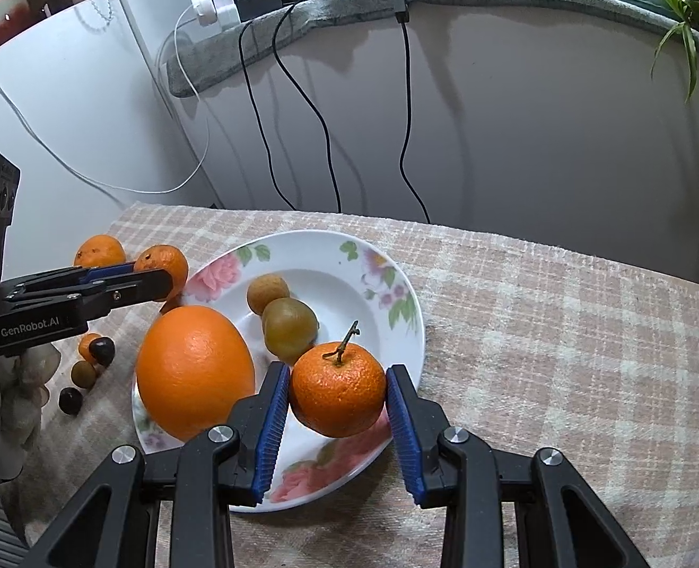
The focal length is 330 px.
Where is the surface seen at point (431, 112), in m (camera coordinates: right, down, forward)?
(0.099, -0.202, 0.340)

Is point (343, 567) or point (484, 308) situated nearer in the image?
point (343, 567)

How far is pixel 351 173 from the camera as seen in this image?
0.46m

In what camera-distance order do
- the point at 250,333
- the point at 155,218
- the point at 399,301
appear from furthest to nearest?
the point at 155,218 → the point at 250,333 → the point at 399,301

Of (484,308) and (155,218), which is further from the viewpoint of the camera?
(155,218)

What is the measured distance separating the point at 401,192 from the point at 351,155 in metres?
0.09

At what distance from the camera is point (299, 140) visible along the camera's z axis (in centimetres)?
45.2

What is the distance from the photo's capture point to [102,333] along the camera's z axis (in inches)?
10.10

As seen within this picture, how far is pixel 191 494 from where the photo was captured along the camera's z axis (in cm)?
5.1

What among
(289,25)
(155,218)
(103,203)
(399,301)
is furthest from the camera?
(103,203)

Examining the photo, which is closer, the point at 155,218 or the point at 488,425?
the point at 488,425

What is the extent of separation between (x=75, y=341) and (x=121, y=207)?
290 millimetres

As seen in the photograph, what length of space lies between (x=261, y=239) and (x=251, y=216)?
0.333 ft

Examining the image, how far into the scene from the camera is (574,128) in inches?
10.52

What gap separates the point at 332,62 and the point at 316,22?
6.2 centimetres

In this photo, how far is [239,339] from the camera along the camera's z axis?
158mm

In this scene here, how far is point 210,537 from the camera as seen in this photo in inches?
1.62

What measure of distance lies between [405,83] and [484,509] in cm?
39.2

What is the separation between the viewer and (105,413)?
0.628 ft

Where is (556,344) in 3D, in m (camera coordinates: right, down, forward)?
(0.122, 0.035, 0.162)

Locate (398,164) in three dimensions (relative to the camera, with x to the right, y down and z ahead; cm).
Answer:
(6.7, -16.1, 41.8)

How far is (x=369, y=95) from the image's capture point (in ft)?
1.16

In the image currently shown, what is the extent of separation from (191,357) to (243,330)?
7.9cm
